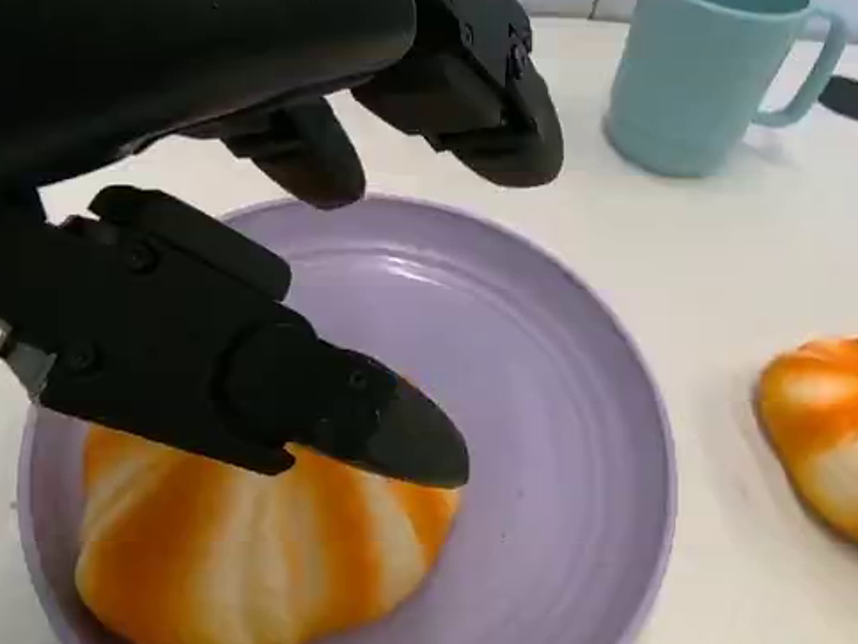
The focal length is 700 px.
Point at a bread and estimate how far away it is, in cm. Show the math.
Pixel: (210, 557)
Edges: (83, 536), (428, 572)
Size in the image = sqrt((428 - 83)^2 + (572 - 536)^2) = 347 px
True size ≈ 9.0 cm
Depth = focal length * true size / size in the image = 700 * 9.0 / 347 = 18.2 cm
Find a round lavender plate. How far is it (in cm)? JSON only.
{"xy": [552, 565], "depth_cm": 21.5}
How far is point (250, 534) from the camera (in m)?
0.17
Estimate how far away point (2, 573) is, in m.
0.20
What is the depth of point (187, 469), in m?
0.17
